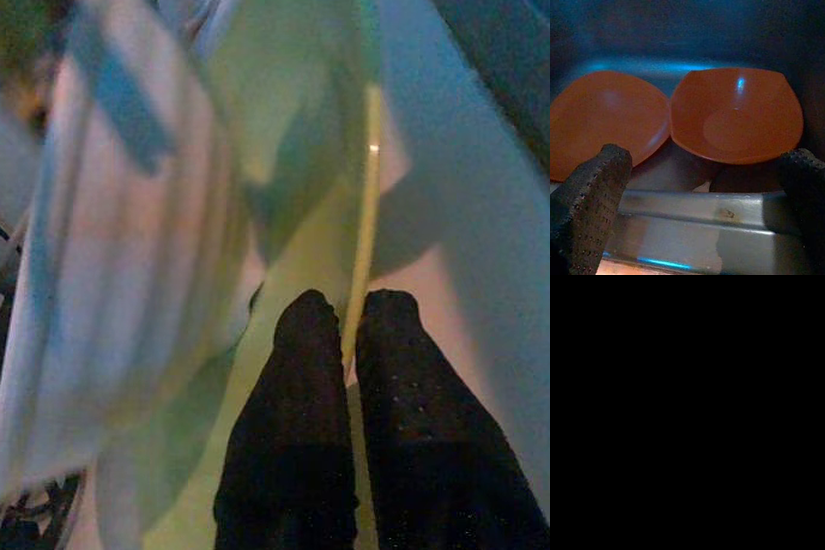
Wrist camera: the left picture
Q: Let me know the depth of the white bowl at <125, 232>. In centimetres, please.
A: About 10.7 cm.
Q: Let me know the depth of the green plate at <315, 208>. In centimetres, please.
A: About 15.2 cm.
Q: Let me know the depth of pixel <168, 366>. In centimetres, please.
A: About 12.9 cm.
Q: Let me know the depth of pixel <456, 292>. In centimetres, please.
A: About 10.7 cm.
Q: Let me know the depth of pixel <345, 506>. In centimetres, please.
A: About 5.9 cm.
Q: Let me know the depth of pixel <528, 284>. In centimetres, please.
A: About 9.3 cm.
